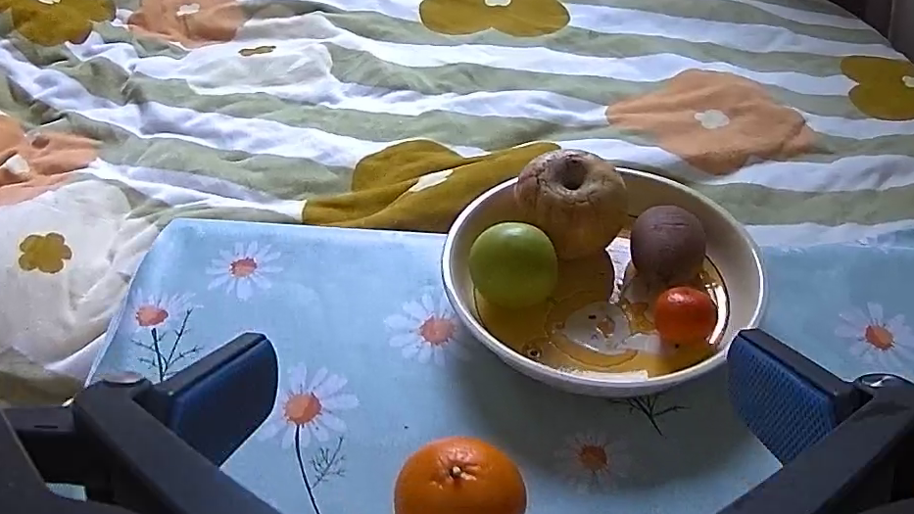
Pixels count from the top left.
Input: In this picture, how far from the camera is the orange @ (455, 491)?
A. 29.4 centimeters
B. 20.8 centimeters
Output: A
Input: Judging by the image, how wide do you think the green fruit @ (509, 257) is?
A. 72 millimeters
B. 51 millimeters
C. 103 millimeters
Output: B
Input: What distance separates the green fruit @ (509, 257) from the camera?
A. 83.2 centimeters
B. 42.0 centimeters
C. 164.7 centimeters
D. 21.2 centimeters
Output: B
